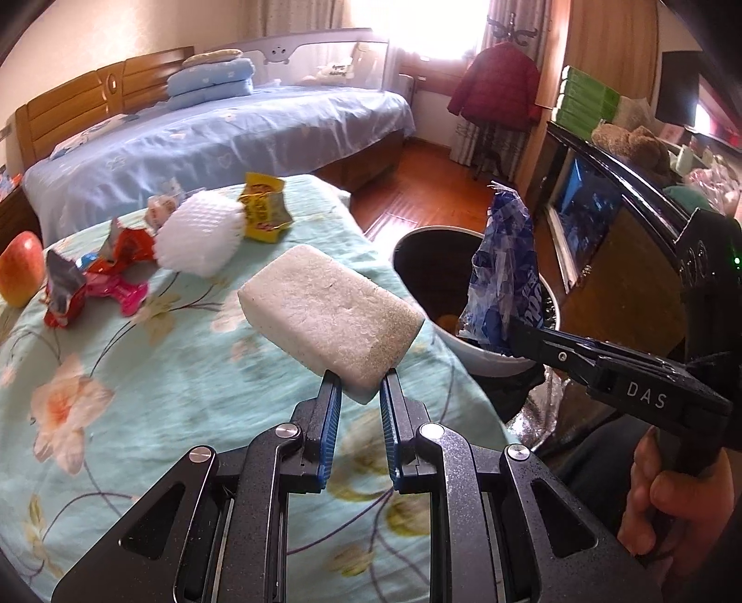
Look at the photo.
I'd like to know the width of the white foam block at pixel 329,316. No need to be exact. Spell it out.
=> two inches
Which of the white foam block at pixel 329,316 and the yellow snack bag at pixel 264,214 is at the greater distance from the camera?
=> the yellow snack bag
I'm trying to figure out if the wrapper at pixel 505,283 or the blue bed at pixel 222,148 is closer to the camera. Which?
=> the wrapper
